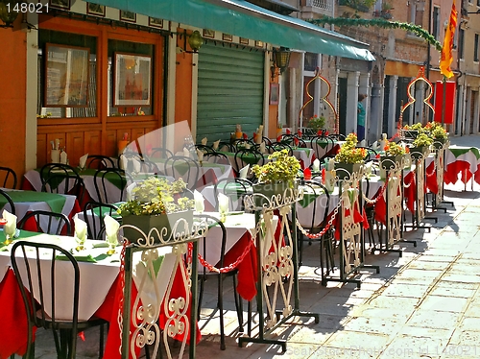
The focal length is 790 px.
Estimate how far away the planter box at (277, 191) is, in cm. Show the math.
Opposite edges: (253, 192), (297, 187)
True span ≈ 32.7 cm
Span in the image = √((297 - 253)² + (192 - 187)²) = 44 px
Depth = focal length · true span / span in the image = 790 · 32.7 / 44 = 587.1 cm
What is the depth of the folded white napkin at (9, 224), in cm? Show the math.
Opposite edges: (7, 211), (10, 237)
True span ≈ 16.1 cm
Span in the image = √((10 - 7)² + (237 - 211)²) = 26 px
Depth = focal length · true span / span in the image = 790 · 16.1 / 26 = 489.2 cm
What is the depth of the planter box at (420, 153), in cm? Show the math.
Opposite edges: (409, 151), (429, 150)
True span ≈ 29.1 cm
Span in the image = √((429 - 409)² + (151 - 150)²) = 20 px
Depth = focal length · true span / span in the image = 790 · 29.1 / 20 = 1149.5 cm
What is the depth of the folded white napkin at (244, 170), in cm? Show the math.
Opposite edges: (248, 163), (244, 179)
True span ≈ 14.8 cm
Span in the image = √((248 - 244)² + (179 - 163)²) = 16 px
Depth = focal length · true span / span in the image = 790 · 14.8 / 16 = 730.8 cm
